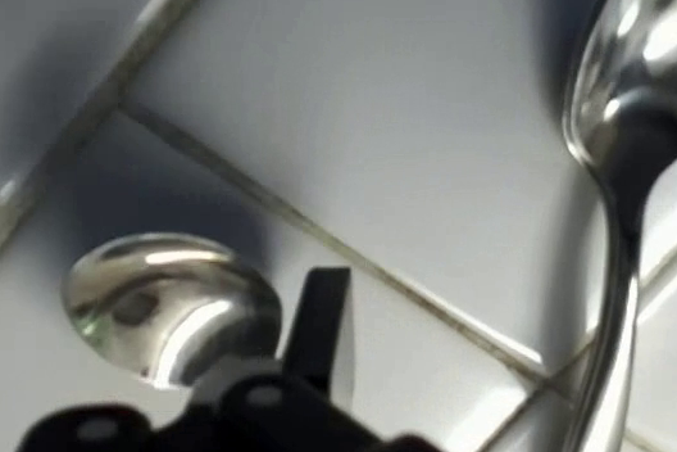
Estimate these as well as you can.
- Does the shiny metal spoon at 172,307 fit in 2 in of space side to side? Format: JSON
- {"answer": true}
